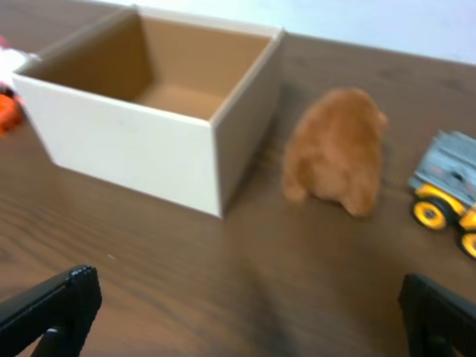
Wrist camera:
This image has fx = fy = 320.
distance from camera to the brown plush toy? ~0.257 m
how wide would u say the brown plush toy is ~0.075 m
